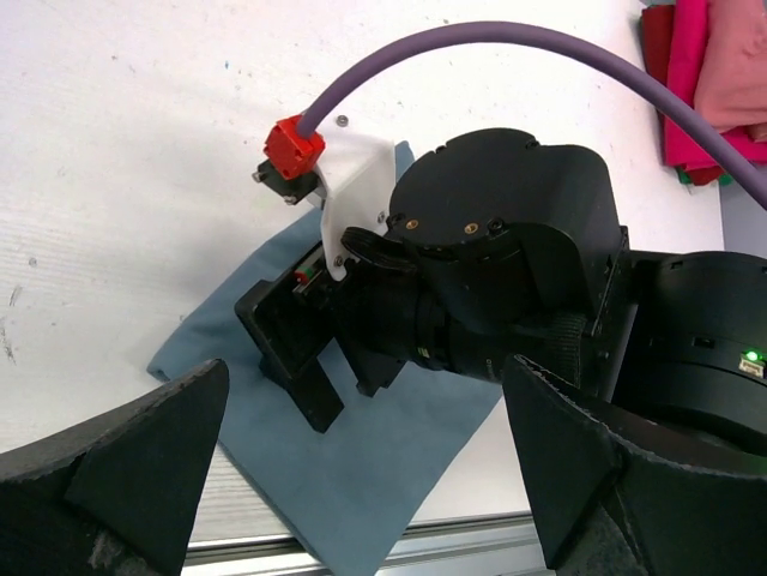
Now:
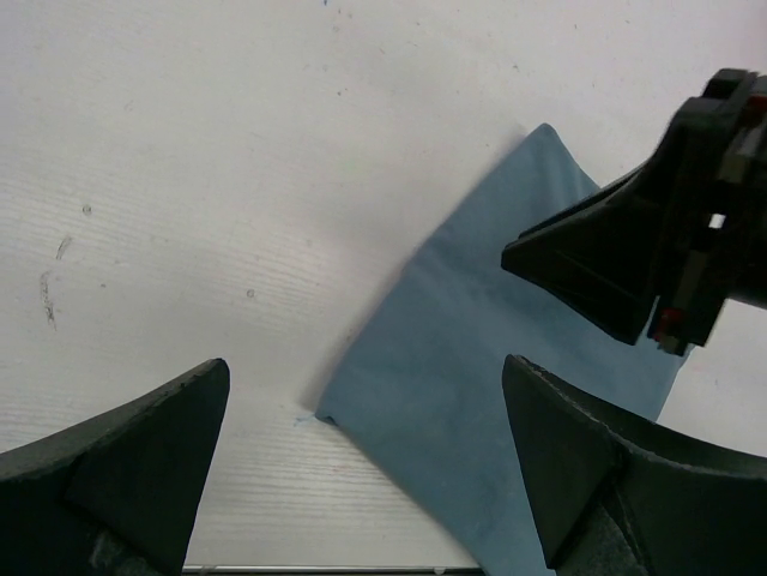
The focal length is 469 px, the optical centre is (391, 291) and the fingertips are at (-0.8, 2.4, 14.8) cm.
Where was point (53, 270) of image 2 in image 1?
[8, 316]
